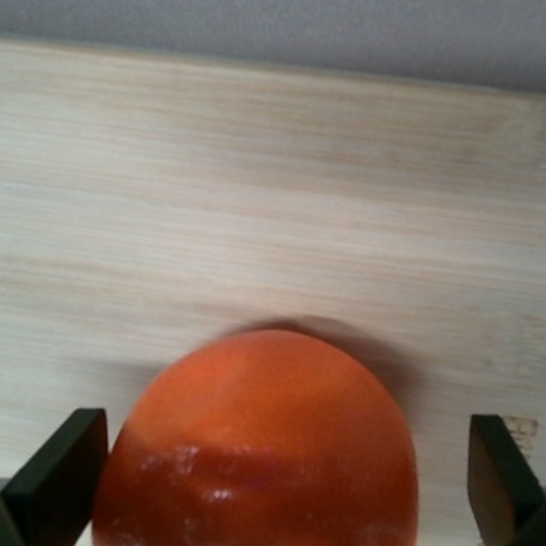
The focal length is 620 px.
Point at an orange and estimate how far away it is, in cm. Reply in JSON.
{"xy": [257, 458], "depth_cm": 12.4}
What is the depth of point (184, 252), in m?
0.161
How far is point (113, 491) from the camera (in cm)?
13.1
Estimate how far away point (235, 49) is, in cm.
15.7
